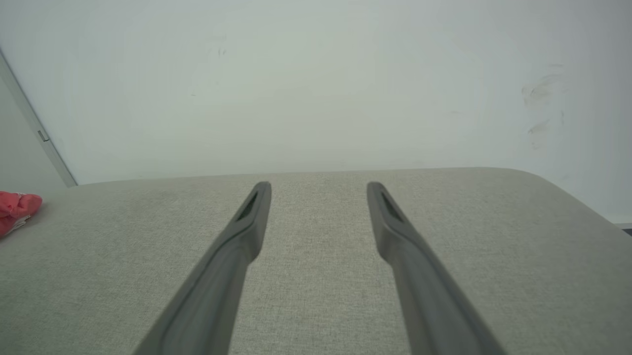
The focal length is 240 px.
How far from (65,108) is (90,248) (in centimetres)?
64.3

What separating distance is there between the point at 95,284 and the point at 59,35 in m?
0.729

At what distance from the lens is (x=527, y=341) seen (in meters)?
0.188

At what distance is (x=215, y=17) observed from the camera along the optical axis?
0.545 m

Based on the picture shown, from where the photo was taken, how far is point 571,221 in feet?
1.008

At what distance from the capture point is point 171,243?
1.059ft

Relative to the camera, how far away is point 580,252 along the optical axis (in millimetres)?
259

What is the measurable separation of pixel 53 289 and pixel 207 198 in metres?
0.221

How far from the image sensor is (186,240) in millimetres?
327

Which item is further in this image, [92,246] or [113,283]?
[92,246]

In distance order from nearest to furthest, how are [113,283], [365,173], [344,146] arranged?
1. [113,283]
2. [365,173]
3. [344,146]

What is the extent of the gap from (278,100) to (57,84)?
2.164 ft

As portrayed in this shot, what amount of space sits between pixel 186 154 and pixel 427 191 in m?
0.654

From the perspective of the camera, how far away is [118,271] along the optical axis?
0.943ft

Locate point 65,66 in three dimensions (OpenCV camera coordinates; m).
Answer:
(-0.693, -0.303, 0.632)

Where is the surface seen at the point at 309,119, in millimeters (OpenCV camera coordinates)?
(-15, -145, 621)

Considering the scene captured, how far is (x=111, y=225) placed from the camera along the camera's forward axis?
1.233 feet

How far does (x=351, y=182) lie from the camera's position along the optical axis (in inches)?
17.38

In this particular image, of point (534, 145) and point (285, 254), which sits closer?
point (285, 254)

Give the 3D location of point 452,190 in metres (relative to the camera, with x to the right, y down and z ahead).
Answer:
(0.221, 0.023, 0.388)

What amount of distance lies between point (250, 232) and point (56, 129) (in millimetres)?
1045

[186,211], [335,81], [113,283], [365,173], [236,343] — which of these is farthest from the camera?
[335,81]

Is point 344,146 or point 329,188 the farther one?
point 344,146
